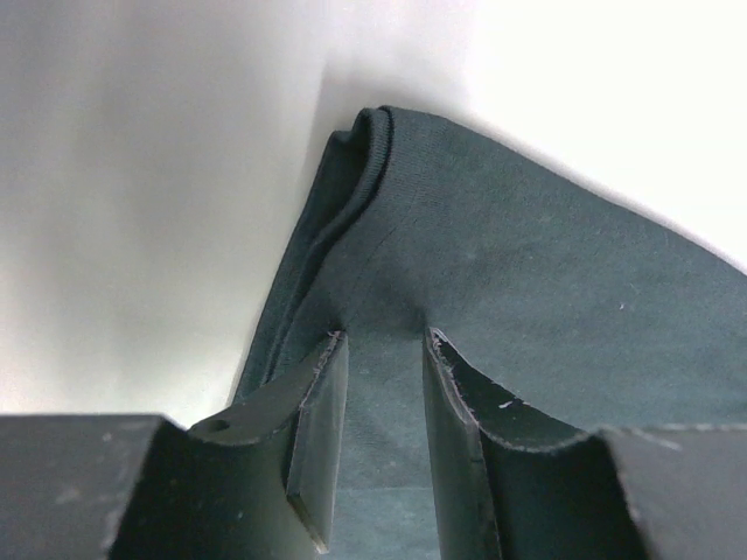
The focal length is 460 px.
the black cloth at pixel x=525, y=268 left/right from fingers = 1.9 inches to the right
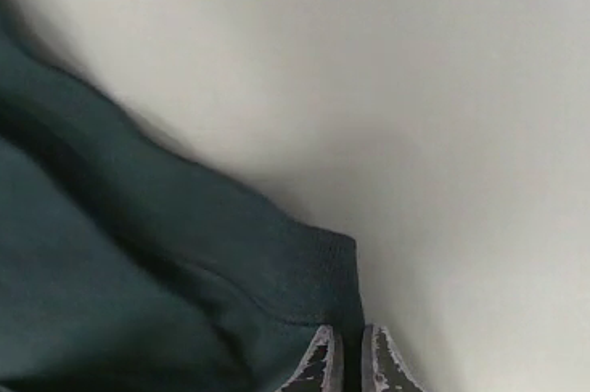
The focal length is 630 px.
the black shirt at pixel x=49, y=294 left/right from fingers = 3.0 inches to the left
